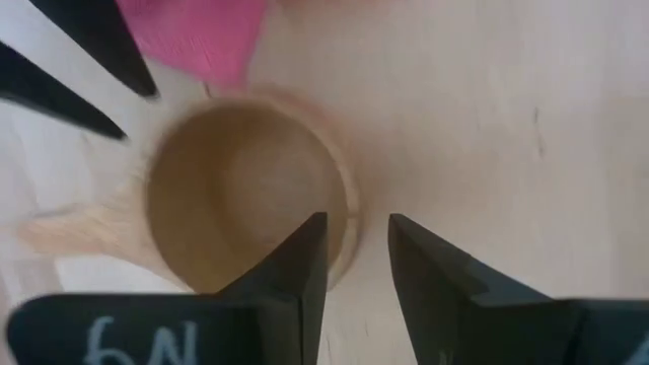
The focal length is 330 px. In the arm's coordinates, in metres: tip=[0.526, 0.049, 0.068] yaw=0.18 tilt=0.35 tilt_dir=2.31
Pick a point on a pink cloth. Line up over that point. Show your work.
Pink cloth: pixel (195, 33)
Going straight down, the gripper lands at: (369, 210)
Error right in the picture ≈ -0.097 m
Error up in the picture ≈ 0.098 m
Picture right, in the arm's axes = (cos(yaw), sin(yaw)) = (cos(0.18), sin(0.18)) = (0.984, 0.179)
Picture up, in the arm's axes = (-sin(yaw), cos(yaw)) = (-0.179, 0.984)
Move = error right × picture right + error up × picture up = -0.097 × (0.984, 0.179) + 0.098 × (-0.179, 0.984) = (-0.113, 0.079) m
Target = tip + move = (0.526, 0.049) + (-0.113, 0.079) = (0.413, 0.128) m
Distance to move = √((-0.113)² + 0.079²) = 0.138 m
Lined up already (within 0.02 m)? 0.138 ≥ 0.02, so no
